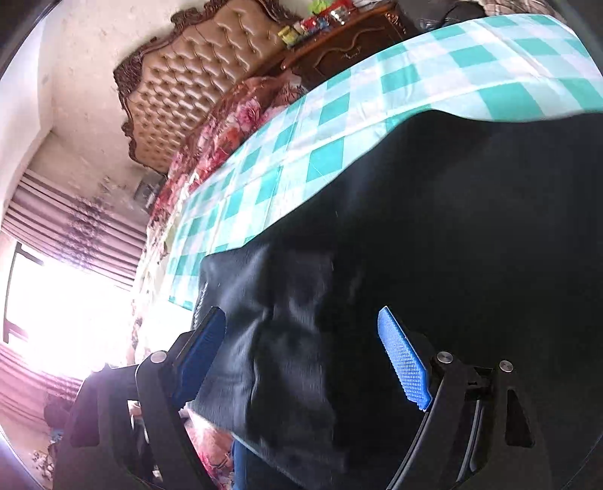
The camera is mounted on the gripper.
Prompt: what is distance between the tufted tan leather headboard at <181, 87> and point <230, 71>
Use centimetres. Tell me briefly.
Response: Looks like 41.6 centimeters.

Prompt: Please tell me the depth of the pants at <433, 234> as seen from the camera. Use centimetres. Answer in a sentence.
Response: It's about 12.8 centimeters away.

